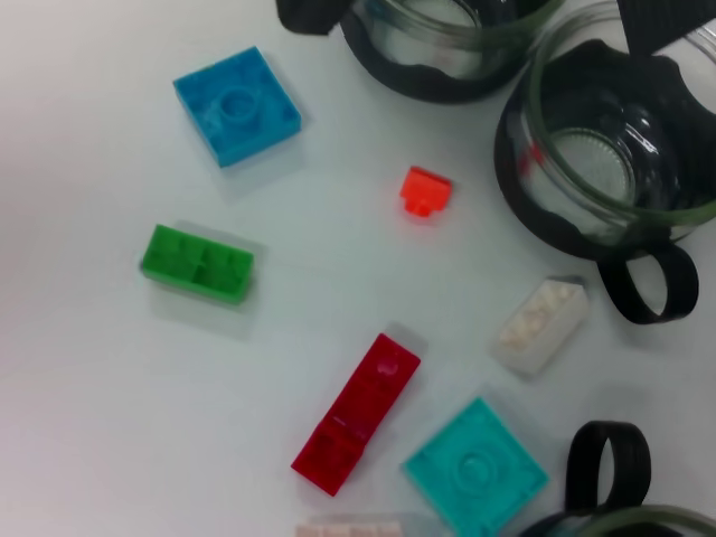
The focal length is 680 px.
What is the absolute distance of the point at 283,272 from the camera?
224 millimetres

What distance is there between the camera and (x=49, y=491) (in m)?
0.20

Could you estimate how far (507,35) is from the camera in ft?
0.70

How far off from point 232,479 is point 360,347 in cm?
5.6

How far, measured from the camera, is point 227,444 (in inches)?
8.06

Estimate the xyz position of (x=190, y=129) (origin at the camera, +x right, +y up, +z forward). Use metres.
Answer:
(-0.061, 0.050, 0.238)

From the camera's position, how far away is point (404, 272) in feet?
0.75

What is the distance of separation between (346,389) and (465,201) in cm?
8.2

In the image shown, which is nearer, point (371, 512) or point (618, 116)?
point (371, 512)

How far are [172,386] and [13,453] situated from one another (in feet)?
0.15

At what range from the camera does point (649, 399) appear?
223 mm

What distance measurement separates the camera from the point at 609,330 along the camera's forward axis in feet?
0.75

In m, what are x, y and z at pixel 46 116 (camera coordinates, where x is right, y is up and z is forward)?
(-0.109, 0.053, 0.234)

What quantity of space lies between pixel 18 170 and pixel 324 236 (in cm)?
10.3

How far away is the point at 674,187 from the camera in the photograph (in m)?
0.23
